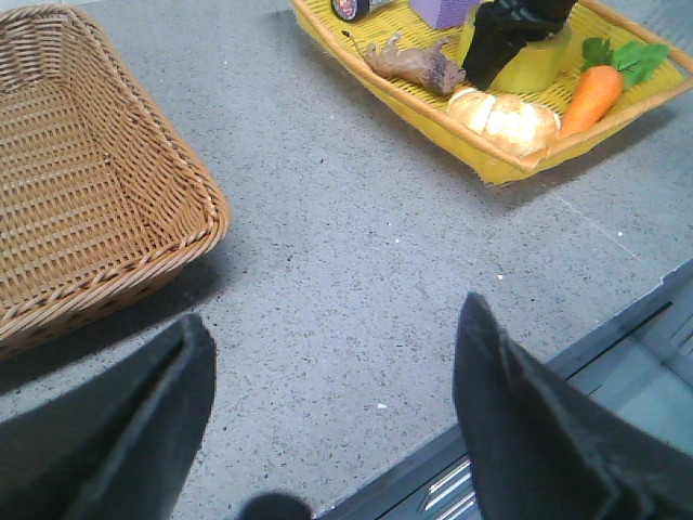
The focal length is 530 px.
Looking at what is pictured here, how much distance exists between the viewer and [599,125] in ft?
1.39

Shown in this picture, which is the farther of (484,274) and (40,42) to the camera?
(40,42)

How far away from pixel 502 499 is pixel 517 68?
1.663ft

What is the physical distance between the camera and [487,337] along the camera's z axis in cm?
10.3

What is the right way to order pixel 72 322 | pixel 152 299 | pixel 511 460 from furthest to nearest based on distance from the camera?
pixel 152 299 → pixel 72 322 → pixel 511 460

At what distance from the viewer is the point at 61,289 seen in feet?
0.91

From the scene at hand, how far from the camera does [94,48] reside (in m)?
0.44

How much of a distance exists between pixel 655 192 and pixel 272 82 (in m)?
0.38

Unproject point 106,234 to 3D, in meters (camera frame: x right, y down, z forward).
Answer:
(-0.168, -0.001, 0.373)

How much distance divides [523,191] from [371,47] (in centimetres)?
22.9

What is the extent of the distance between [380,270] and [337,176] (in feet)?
0.35

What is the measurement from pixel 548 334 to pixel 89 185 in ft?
1.14

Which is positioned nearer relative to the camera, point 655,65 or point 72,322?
point 72,322

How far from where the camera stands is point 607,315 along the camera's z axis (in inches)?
14.63

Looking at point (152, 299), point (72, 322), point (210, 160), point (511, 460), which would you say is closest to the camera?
point (511, 460)

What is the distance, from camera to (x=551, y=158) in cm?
42.8

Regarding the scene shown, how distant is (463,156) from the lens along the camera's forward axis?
416 millimetres

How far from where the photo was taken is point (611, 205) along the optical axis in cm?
45.1

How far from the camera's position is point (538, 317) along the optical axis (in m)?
0.37

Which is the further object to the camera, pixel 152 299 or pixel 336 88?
pixel 336 88

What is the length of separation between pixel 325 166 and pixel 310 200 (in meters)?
0.05

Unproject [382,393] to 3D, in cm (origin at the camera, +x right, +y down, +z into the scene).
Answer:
(2.1, 9.5, 32.0)

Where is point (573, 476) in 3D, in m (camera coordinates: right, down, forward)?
(0.030, 0.032, 0.071)
